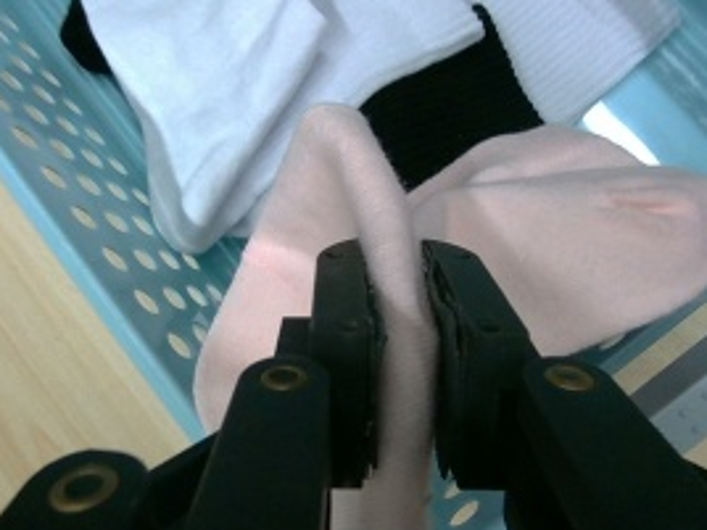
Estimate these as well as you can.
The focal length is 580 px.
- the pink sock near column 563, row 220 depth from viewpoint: 135 mm.
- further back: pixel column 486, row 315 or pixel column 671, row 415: Pixel column 671, row 415.
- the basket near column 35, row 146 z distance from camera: 161 mm.
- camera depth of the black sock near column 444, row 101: 189 mm.
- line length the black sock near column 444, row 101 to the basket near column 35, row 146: 126 mm.
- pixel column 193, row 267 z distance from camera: 198 mm.
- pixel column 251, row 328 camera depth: 153 mm.
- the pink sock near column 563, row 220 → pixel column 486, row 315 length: 67 mm.
